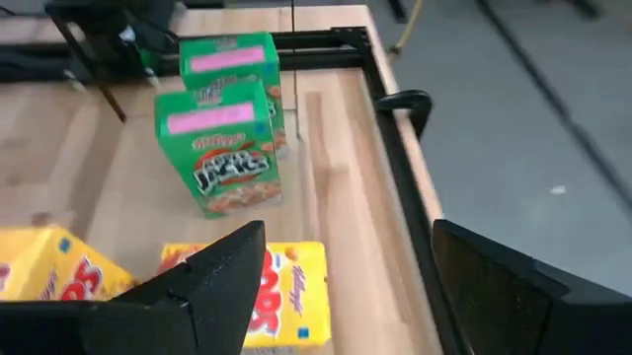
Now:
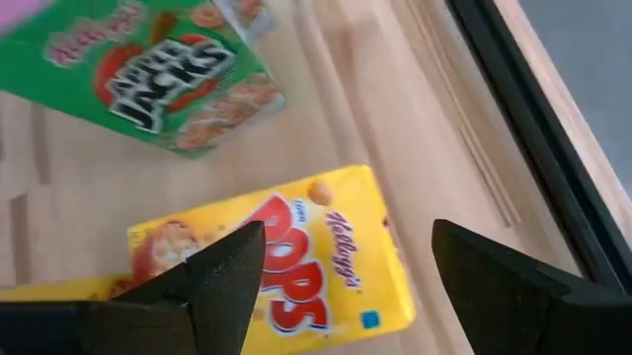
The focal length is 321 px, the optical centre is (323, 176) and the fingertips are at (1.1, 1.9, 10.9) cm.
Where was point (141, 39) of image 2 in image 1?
[233, 147]
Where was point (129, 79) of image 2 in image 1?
[214, 161]
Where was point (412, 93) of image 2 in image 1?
[359, 217]
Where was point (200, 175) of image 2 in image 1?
[210, 230]
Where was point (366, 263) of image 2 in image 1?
[309, 299]
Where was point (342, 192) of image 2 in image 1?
[304, 255]
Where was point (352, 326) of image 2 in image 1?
[291, 335]
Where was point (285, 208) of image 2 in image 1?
[271, 256]
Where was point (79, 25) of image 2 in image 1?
[216, 135]
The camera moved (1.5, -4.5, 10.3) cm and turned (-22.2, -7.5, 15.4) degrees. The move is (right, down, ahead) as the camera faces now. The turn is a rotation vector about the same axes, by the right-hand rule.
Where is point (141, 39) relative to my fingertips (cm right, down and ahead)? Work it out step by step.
Match in image 1: (233, 147)
Lens distortion: small
With the camera's turn undone = (233, 147) rotated by (22.2, 7.5, -15.4) degrees = (248, 37)
Shift in x = 248 - 141 = 107 px
Pixels from centre = 248 - 323 = -75 px
Depth = (focal length × move right - pixels from centre × move ahead) / shift = (321 × 1.5 - (-75) × 10.3) / 107 = (481.5 - (-772.5)) / 107 = 1254 / 107 = 11.7 cm
Right of the camera = (x - centre x) × depth / focal length = (141 - 323) × 11.7 / 321 = -6.6 cm
Down from the camera = (y - centre y) × depth / focal length = (39 - 176) × 11.7 / 321 = -5.0 cm
From the fingertips = (right, down, depth) - fingertips = (-6.6, -5.0, 11.7) - (1.1, 1.9, 10.9) = (-7.7, -6.9, 0.8) cm
Between the fingers? no
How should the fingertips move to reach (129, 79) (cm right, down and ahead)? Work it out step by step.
Match in image 1: (214, 161)
Lens distortion: small
With the camera's turn undone = (214, 161) rotated by (22.2, 7.5, -15.4) degrees = (235, 59)
Shift in x = 235 - 129 = 106 px
Pixels from centre = 235 - 323 = -88 px
Depth = (focal length × move right - pixels from centre × move ahead) / shift = (321 × 1.5 - (-88) × 10.3) / 106 = (481.5 - (-906.4)) / 106 = 1387.9 / 106 = 13.1 cm
Right of the camera = (x - centre x) × depth / focal length = (129 - 323) × 13.1 / 321 = -7.9 cm
Down from the camera = (y - centre y) × depth / focal length = (79 - 176) × 13.1 / 321 = -4.0 cm
From the fingertips = (right, down, depth) - fingertips = (-7.9, -4.0, 13.1) - (1.1, 1.9, 10.9) = (-9.0, -5.9, 2.2) cm
Between the fingers? no
